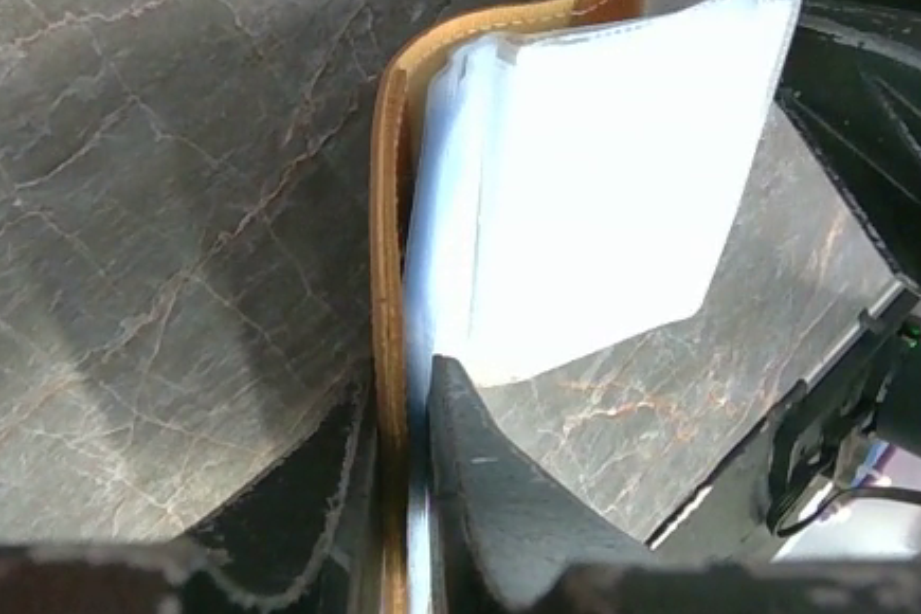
The approach depth from the fingertips to the leather at (399, 130) is about 1 in.
